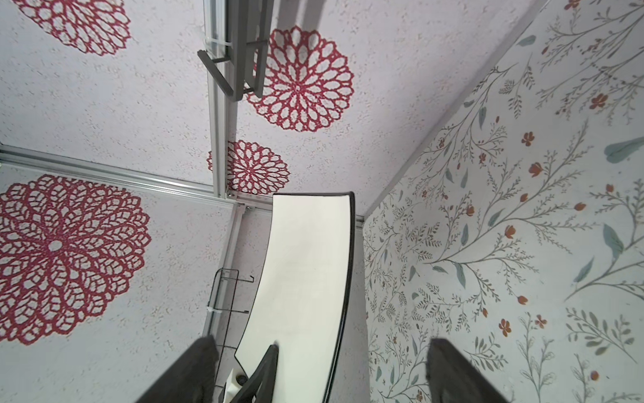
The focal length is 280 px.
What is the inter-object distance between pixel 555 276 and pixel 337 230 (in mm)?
233

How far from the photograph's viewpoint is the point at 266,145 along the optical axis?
64.8cm

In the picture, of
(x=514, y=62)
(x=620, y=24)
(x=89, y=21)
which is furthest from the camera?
(x=89, y=21)

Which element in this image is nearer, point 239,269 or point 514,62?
point 514,62

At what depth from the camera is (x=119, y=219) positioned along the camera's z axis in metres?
0.703

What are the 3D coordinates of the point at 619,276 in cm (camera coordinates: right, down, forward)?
(25.1, 5.9, 23.5)

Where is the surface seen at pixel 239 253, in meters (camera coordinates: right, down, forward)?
(-0.216, 0.127, 0.744)

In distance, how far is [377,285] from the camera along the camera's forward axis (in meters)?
0.669

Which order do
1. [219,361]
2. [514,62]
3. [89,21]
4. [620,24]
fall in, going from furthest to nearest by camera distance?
1. [219,361]
2. [89,21]
3. [514,62]
4. [620,24]

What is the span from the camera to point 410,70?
1.592 feet

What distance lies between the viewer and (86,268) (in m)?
0.636

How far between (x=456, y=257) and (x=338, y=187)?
0.391 meters

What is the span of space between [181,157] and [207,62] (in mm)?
333

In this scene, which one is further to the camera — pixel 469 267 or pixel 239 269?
pixel 239 269

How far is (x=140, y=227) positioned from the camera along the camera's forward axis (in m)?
0.707

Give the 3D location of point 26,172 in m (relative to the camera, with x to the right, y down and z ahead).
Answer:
(-0.734, -0.068, 0.695)

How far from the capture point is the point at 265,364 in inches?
11.65

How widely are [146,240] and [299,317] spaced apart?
59.1 centimetres

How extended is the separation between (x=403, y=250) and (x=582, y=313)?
330 mm

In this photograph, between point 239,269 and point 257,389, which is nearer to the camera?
point 257,389

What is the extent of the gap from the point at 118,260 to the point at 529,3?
2.967 feet

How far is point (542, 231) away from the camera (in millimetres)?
304

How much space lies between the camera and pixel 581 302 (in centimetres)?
25.9
